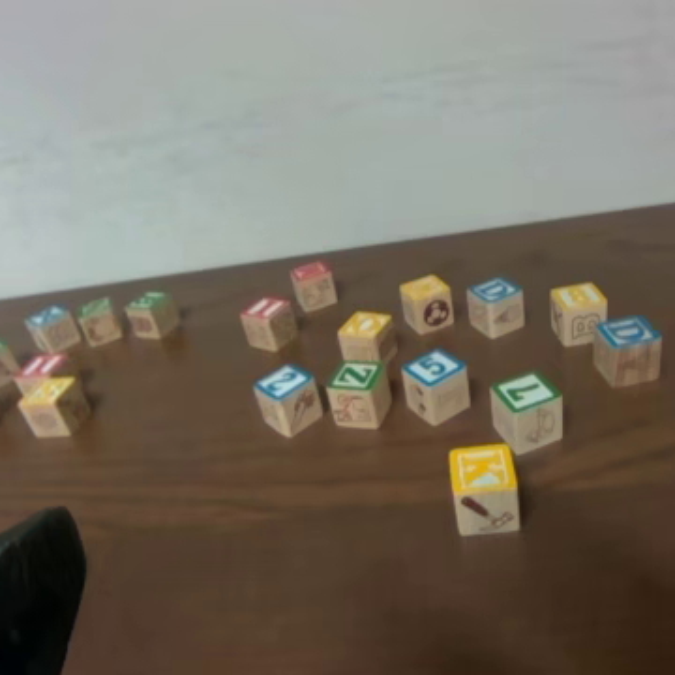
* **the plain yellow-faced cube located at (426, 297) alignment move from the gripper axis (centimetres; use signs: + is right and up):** [3.5, -9.1]
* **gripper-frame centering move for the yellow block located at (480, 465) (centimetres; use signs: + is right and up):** [5.0, -11.0]
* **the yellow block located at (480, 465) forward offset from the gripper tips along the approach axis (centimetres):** 17.2
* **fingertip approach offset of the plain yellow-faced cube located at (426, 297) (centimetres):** 35.2
